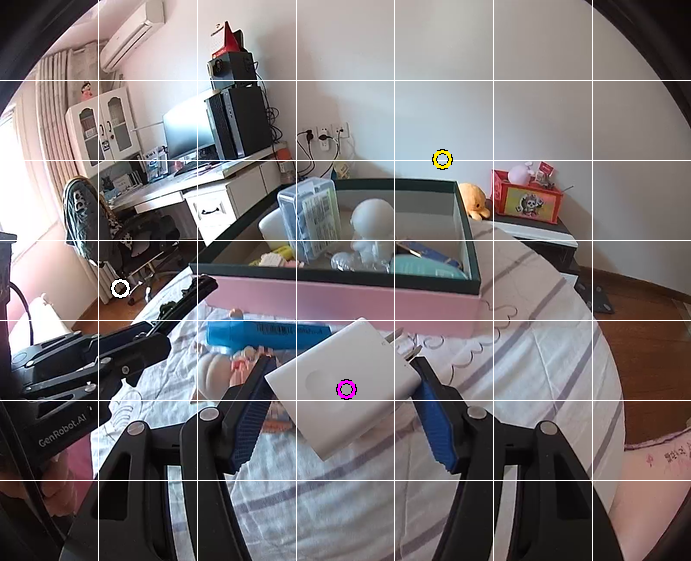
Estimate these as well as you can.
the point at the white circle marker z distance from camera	172.0 cm
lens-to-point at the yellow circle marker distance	110.0 cm
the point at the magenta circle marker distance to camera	9.1 cm
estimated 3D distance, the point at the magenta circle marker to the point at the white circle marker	250.8 cm
